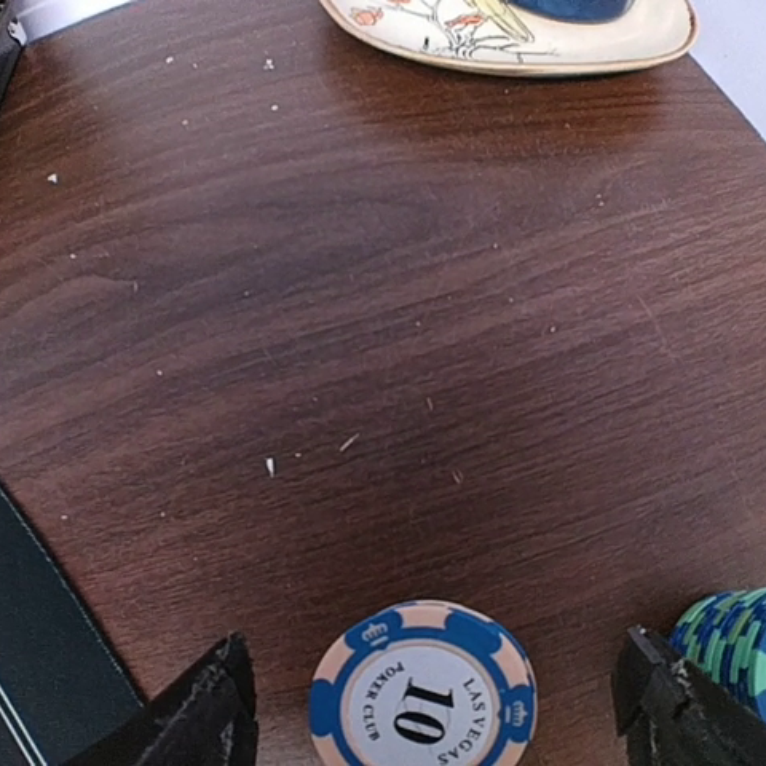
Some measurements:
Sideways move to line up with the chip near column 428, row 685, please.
left by 2 mm
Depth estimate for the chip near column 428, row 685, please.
83 mm
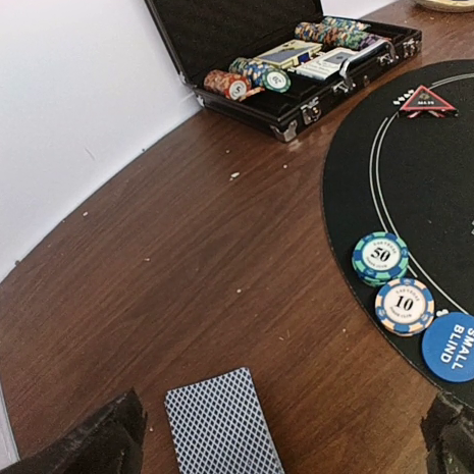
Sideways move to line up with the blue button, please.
right by 113 mm
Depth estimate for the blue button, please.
194 mm
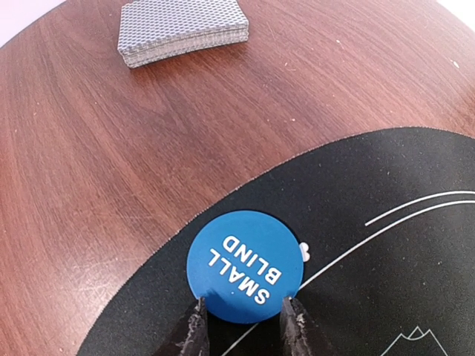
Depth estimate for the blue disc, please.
99 mm
